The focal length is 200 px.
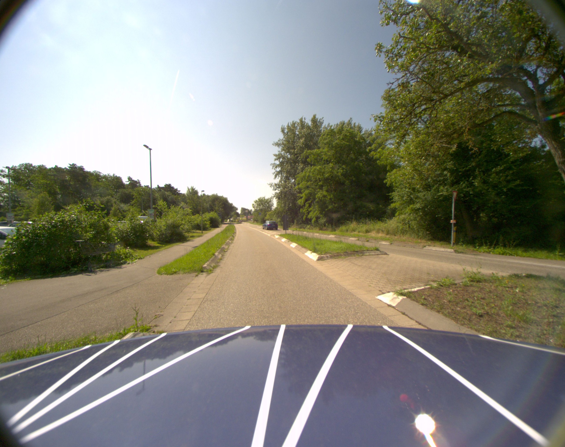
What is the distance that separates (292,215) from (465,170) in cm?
2847

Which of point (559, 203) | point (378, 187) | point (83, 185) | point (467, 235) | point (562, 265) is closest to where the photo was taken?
point (562, 265)

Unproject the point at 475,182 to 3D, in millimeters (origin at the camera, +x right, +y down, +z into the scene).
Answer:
(10244, -2303, 10608)

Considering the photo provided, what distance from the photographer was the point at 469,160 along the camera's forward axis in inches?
446

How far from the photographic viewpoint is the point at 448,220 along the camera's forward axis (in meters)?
13.2

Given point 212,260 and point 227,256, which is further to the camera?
point 227,256

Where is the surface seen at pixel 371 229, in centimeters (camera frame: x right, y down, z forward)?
(847, 39, 1902)

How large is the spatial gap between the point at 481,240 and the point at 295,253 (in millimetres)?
10951

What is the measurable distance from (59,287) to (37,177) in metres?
105

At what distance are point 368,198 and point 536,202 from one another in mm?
17236

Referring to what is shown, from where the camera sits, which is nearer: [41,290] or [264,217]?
[41,290]

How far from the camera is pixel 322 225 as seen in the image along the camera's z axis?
100 feet

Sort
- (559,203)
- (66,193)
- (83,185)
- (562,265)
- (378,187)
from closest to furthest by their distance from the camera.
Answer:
1. (562,265)
2. (559,203)
3. (378,187)
4. (83,185)
5. (66,193)

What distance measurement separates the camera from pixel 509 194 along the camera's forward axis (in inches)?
379

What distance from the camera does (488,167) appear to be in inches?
399

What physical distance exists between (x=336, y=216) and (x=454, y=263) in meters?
20.7

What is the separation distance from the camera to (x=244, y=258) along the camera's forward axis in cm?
900

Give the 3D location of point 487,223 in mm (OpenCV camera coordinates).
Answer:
(12452, -161, 12098)

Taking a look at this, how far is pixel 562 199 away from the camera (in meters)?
9.55

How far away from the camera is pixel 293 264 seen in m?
7.64

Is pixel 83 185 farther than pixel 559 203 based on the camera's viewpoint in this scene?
Yes

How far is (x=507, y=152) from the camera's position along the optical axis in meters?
4.54

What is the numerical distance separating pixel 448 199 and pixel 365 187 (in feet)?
70.3
